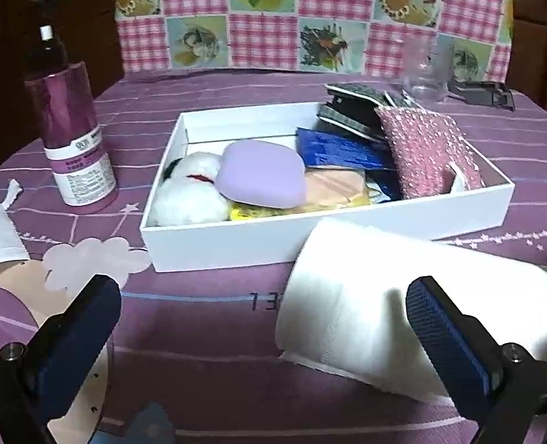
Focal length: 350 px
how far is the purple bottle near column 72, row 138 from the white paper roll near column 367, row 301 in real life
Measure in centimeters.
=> 25.1
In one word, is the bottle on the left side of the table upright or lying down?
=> Upright
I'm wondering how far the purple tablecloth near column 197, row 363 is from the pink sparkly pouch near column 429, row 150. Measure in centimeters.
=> 22.3
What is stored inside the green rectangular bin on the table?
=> The bin is white; it holds assorted small items.
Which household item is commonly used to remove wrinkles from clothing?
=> An iron
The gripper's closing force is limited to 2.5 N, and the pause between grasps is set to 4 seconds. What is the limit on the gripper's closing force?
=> 2.5 N
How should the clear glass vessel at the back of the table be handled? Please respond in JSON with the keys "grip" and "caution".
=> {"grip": "gentle and steady", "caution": "avoid knocking or squeezing it, as it may break"}
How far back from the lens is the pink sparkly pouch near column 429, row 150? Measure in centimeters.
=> 24.9
